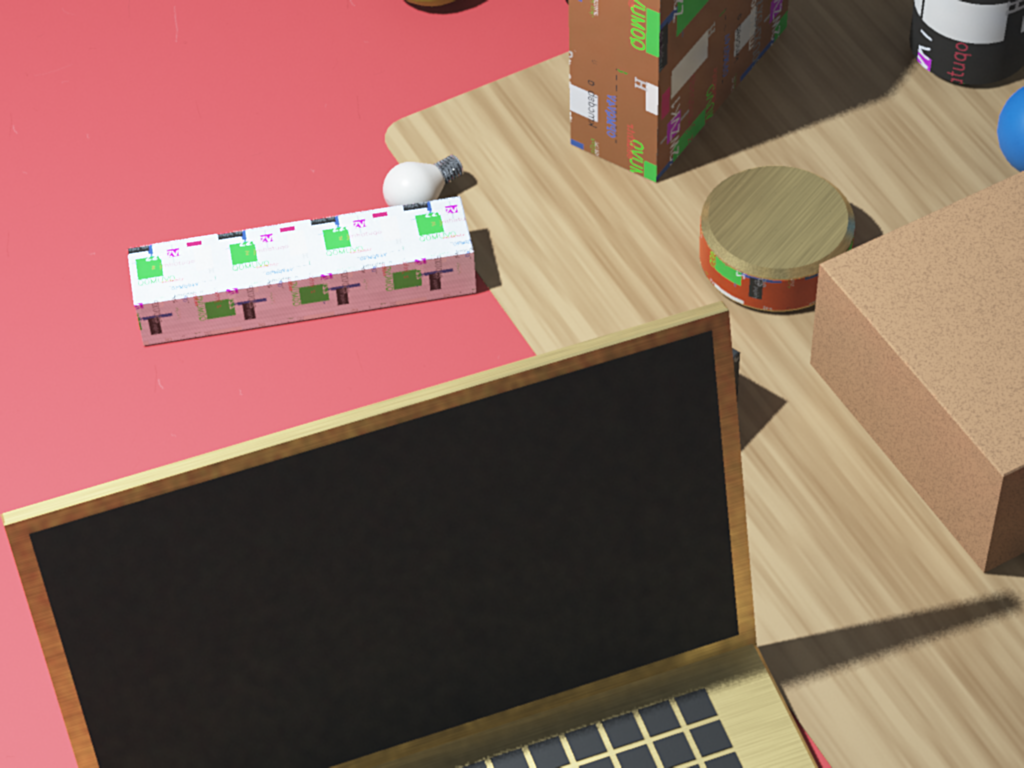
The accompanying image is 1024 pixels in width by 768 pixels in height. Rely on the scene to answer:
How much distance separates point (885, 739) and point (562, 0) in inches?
21.64

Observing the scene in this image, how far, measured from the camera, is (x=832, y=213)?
141.2cm

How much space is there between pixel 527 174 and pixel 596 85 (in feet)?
0.236

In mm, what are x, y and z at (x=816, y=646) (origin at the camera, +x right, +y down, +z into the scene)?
(152, 131, 1277)

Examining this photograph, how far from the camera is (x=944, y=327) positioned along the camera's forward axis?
51.04 inches

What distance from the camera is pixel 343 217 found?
142.1 centimetres

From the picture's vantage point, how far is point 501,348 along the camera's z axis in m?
1.406

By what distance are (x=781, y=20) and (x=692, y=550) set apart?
0.447m

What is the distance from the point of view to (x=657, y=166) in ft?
4.818

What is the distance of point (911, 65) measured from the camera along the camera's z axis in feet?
5.028

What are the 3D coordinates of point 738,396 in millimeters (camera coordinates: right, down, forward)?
(122, 7, 1378)

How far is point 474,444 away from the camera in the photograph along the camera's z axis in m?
1.140

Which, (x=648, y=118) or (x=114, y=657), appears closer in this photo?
(x=114, y=657)

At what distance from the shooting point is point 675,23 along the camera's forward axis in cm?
140.0

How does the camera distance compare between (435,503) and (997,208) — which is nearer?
(435,503)

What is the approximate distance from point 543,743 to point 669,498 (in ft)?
0.452

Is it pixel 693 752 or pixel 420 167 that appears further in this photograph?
pixel 420 167
